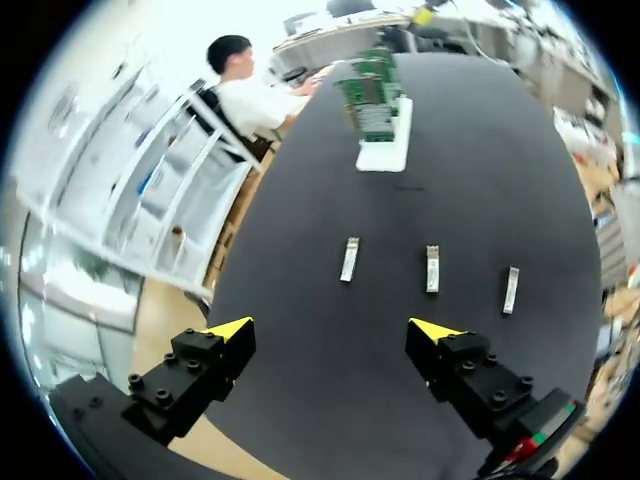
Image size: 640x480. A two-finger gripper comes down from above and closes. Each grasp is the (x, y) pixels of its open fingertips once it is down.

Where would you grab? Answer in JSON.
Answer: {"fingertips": [[410, 270], [454, 264]]}

